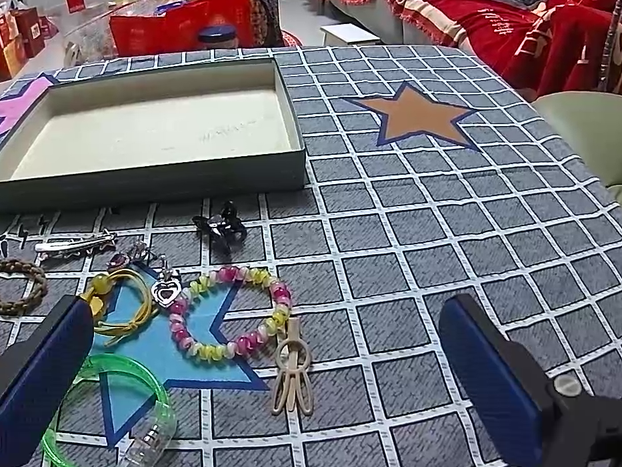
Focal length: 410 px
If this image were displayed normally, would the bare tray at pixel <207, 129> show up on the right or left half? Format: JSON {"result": "left"}
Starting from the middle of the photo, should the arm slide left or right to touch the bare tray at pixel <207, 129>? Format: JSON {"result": "left"}
